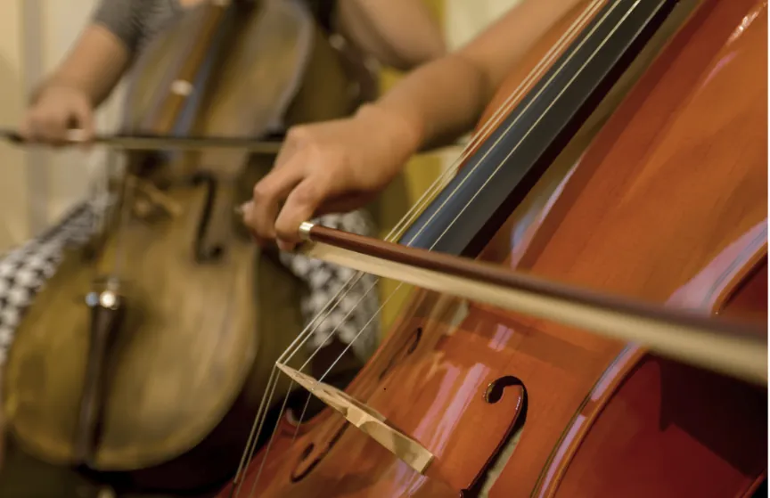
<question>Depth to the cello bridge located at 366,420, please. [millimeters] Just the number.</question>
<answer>449</answer>
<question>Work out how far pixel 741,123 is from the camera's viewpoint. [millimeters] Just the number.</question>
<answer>444</answer>
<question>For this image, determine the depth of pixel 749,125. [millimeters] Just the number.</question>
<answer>442</answer>
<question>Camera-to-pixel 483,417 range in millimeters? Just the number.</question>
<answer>438</answer>
